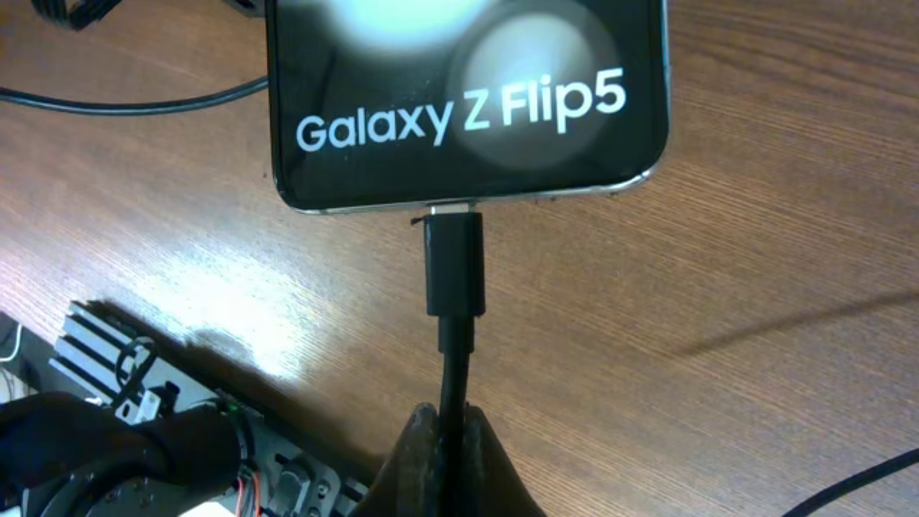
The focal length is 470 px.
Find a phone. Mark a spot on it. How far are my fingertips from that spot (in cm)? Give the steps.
Where the fingertips would meet: at (454, 428), depth ≈ 9.5 cm
Phone: at (470, 101), depth ≈ 7.8 cm
Forward = object depth - fingertip depth = 7.8 - 9.5 = -1.7 cm
Right of the fingertips ≈ 0.3 cm
Down from the fingertips ≈ -6.1 cm
Total distance = √(forward² + right² + down²) = √((-1.7)² + 0.3² + (-6.1)²) = 6.3 cm
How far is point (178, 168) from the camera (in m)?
0.405
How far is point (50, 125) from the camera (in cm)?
46.2
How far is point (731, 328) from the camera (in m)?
0.266
